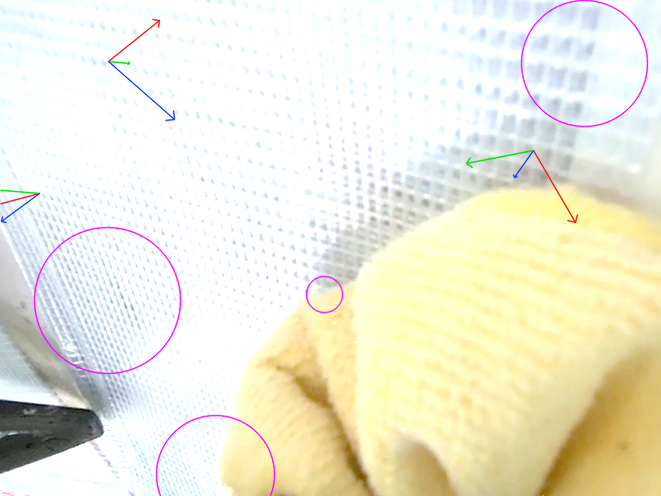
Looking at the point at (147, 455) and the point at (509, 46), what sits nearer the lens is the point at (509, 46).
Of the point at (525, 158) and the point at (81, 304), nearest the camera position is the point at (525, 158).
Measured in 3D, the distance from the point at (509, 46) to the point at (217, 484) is 17.9 cm.
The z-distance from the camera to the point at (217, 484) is 18.6 cm.
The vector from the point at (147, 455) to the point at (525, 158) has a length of 19.3 cm.
